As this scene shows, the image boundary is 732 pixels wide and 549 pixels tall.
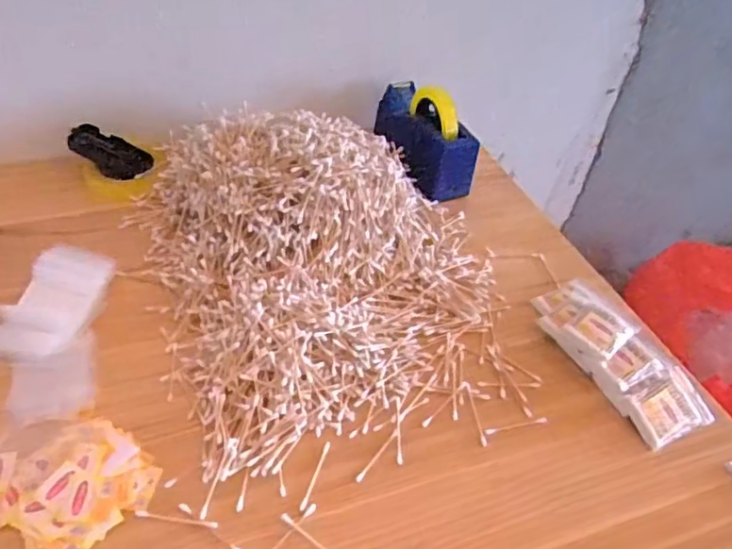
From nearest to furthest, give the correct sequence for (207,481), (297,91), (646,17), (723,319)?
(207,481) < (297,91) < (646,17) < (723,319)

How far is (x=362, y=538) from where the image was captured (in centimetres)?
53.3

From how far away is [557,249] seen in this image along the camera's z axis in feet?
2.78

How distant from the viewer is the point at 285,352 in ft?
2.02

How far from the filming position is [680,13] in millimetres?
1098

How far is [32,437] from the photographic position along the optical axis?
585 millimetres

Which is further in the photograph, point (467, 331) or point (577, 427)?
point (467, 331)

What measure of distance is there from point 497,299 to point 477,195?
21.9cm

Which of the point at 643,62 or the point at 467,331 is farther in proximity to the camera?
the point at 643,62

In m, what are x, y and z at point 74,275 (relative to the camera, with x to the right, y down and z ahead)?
(-0.335, 0.002, 0.677)

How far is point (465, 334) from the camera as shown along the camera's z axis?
2.355 feet

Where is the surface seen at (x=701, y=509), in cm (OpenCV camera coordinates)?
(33.7, 23.6, 59.1)

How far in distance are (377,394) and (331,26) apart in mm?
619

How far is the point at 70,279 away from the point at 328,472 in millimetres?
371

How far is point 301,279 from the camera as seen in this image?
0.71 metres

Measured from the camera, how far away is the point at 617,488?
0.60 m

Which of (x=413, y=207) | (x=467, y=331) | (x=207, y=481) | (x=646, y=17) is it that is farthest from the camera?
(x=646, y=17)

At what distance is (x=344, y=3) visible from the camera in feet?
3.08

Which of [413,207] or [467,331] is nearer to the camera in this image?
[467,331]

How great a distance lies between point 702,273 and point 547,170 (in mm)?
396

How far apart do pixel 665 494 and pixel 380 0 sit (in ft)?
2.66

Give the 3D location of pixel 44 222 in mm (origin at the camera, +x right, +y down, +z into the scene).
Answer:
(-448, -73, 820)

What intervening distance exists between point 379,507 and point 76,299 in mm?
411
